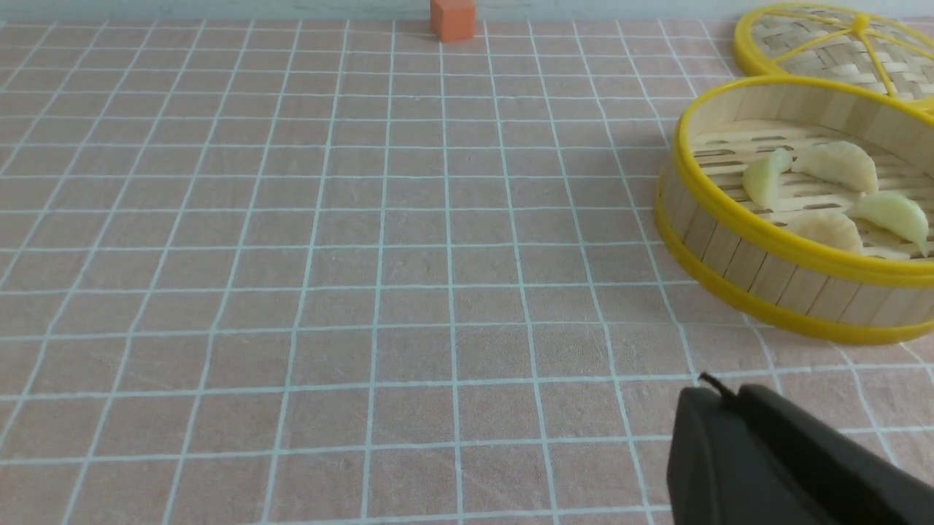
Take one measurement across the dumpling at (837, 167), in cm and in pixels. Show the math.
Real size: about 2.9 cm
Edge pixels: (833, 182), (845, 142)
Apparent size = sqrt((845 - 833)^2 + (182 - 142)^2) = 42 px
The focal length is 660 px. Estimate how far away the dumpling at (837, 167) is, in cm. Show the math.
Depth = focal length * real size / apparent size = 660 * 2.9 / 42 = 45.6 cm
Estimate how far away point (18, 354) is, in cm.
38.8
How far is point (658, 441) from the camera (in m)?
0.36
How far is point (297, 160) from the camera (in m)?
0.53
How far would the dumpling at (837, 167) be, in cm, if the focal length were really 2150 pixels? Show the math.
Depth = focal length * real size / apparent size = 2150 * 2.9 / 42 = 148.5 cm
